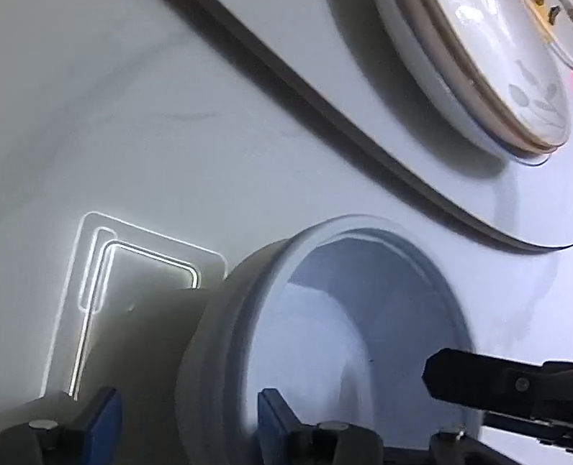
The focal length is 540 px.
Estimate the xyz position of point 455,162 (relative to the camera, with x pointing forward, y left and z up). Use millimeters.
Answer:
(331, -108, 45)

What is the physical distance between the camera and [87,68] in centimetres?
21.8

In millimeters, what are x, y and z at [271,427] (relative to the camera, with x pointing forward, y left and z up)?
(121, 3, -46)

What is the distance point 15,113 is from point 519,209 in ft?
1.093

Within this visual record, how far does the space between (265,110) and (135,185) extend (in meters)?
0.088

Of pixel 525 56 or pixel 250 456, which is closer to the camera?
pixel 250 456

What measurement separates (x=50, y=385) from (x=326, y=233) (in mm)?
108

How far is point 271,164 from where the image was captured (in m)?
0.262

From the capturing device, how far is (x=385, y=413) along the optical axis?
0.669ft

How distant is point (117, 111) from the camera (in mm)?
220

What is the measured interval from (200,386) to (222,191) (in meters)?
0.116

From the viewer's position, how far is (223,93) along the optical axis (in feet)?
0.849

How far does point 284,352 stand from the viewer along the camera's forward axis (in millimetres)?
182

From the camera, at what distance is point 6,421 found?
158 mm

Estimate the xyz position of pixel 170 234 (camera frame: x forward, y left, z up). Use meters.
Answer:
(0.218, 0.047, -0.001)

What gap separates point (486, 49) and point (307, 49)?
0.550 ft

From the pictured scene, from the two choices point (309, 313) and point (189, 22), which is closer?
point (309, 313)

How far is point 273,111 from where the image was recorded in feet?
0.901

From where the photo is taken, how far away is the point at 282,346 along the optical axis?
18.2 centimetres

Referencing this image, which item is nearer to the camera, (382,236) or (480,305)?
(382,236)

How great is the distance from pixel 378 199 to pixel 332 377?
13.3 cm

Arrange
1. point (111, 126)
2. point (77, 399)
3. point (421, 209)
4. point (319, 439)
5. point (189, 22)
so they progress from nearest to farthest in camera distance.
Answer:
point (319, 439), point (77, 399), point (111, 126), point (189, 22), point (421, 209)

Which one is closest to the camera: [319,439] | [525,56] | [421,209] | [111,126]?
[319,439]
